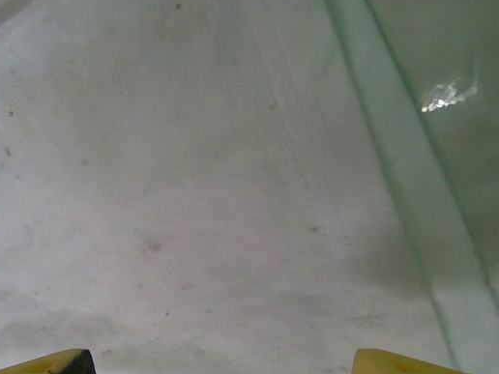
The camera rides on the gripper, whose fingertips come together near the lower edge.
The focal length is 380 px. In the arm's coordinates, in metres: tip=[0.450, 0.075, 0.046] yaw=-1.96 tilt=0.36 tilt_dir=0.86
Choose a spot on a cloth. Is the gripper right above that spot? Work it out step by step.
Cloth: at (150, 190)
Going straight down, the gripper lands at: (256, 301)
Gap right in the image: about -0.036 m
Gap up in the image: about 0.034 m
Image right, in the arm's axes = (cos(yaw), sin(yaw)) = (cos(-1.96), sin(-1.96)) = (-0.379, -0.925)
Image up, in the arm's axes = (-sin(yaw), cos(yaw)) = (0.925, -0.379)
Move = gap right * image right + gap up * image up = -0.036 * (-0.379, -0.925) + 0.034 * (0.925, -0.379) = (0.045, 0.020) m
Target = tip + move = (0.450, 0.075) + (0.045, 0.020) = (0.495, 0.095) m
Length of the move = sqrt(0.045^2 + 0.020^2) = 0.049 m
Lined up (within 0.02 m)? 0.049 >= 0.02, so no
